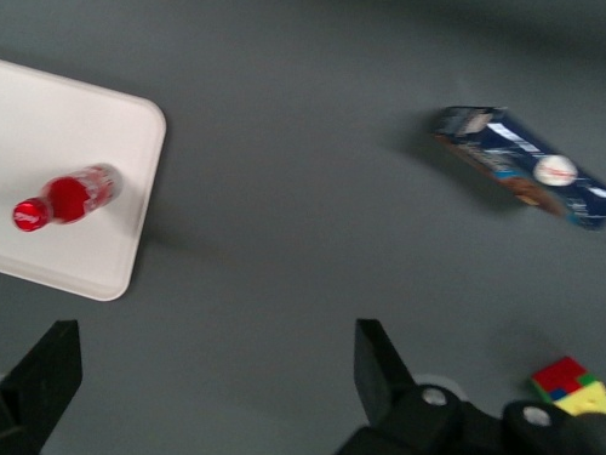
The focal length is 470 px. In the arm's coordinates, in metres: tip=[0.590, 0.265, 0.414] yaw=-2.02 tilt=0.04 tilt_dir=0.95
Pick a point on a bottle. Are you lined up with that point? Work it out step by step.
Bottle: pixel (67, 199)
Where the gripper would land: (250, 169)
Offset right in the picture ~ -0.174 m
Offset up in the picture ~ -0.010 m
Picture right, in the arm's axes = (cos(yaw), sin(yaw)) = (cos(-2.02), sin(-2.02)) = (-0.434, -0.901)
Picture up, in the arm's axes = (-sin(yaw), cos(yaw)) = (0.901, -0.434)
Move = offset right * picture right + offset up * picture up = -0.174 * (-0.434, -0.901) + (-0.010) * (0.901, -0.434) = (0.067, 0.161) m
Target = tip + move = (0.590, 0.265) + (0.067, 0.161) = (0.657, 0.426) m
Length of the move = sqrt(0.067**2 + 0.161**2) = 0.174 m
Lined up (within 0.02 m)? 0.174 >= 0.02, so no
